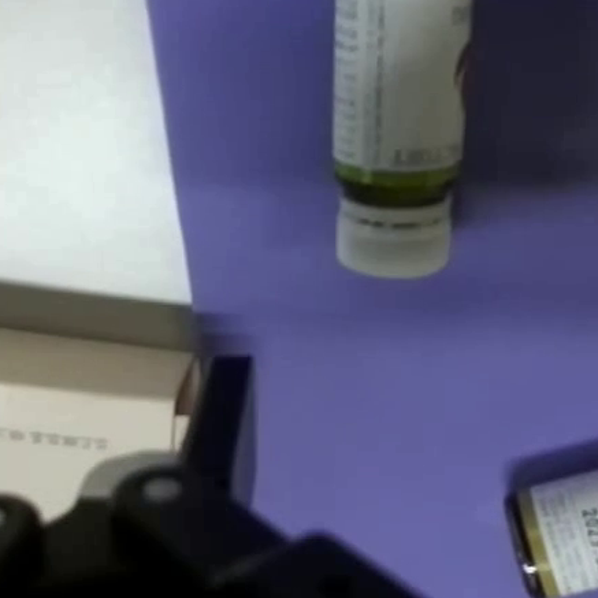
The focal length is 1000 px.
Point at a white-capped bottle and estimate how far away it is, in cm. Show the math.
Location: (403, 34)
Edge pixels: (333, 47), (464, 53)
Size in pixels = sqrt((464 - 333)^2 + (53 - 47)^2) = 131 px
Actual size: about 2.3 cm
Depth = focal length * actual size / size in pixels = 1000 * 2.3 / 131 = 17.6 cm
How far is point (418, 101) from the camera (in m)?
0.175
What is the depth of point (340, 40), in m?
0.178
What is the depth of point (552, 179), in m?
0.203
